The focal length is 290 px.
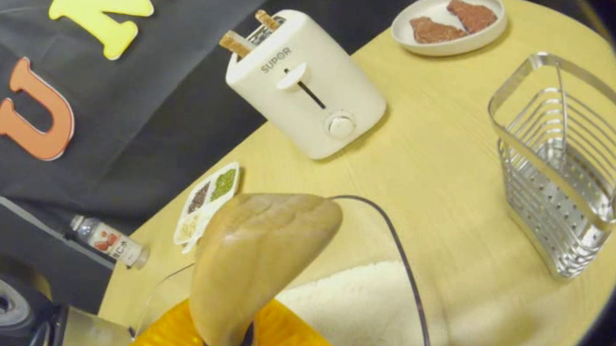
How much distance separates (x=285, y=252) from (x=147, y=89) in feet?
2.115

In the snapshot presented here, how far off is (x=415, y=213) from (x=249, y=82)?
217 millimetres

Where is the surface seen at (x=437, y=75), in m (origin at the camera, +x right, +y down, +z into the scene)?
(0.183, -0.142, 0.325)

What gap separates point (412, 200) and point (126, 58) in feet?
2.142

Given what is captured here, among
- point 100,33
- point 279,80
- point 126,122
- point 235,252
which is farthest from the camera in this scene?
point 126,122

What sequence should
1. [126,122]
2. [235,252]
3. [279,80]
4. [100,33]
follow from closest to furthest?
[235,252]
[279,80]
[100,33]
[126,122]

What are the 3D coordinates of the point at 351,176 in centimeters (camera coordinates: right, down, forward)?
(5.0, 0.4, 32.0)

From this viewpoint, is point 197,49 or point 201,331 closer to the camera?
point 201,331

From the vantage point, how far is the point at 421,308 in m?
0.170

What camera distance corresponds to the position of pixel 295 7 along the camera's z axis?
1.652ft

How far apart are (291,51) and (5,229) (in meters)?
1.027

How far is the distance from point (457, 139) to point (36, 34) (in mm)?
904

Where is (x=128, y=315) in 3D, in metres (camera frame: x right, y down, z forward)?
(-0.331, 0.329, 0.404)

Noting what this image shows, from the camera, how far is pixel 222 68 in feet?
1.851

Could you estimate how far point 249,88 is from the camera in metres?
0.282

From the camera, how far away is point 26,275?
0.608ft

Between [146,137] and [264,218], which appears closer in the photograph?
[264,218]

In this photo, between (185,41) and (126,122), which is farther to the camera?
(126,122)

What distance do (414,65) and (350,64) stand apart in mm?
147

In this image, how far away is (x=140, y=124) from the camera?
59.3cm

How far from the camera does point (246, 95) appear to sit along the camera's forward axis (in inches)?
11.54

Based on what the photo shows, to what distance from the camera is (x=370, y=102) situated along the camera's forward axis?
314 mm

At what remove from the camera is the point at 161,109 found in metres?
0.587
